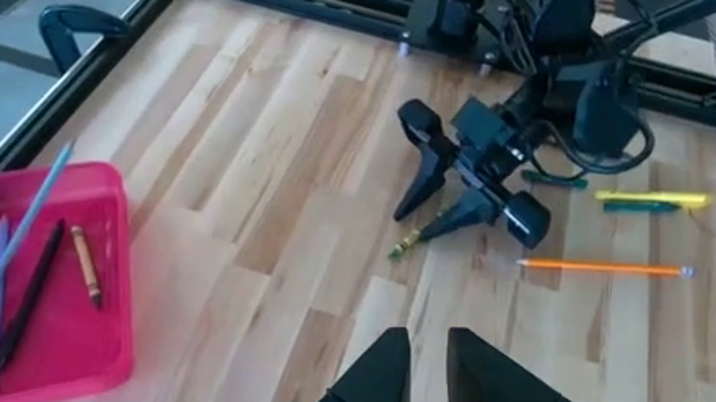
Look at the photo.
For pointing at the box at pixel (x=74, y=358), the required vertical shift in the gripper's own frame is down.
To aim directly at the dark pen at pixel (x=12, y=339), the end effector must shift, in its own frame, down.
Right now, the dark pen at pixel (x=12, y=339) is 18 inches from the gripper tips.
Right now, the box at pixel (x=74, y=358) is 16 inches from the gripper tips.
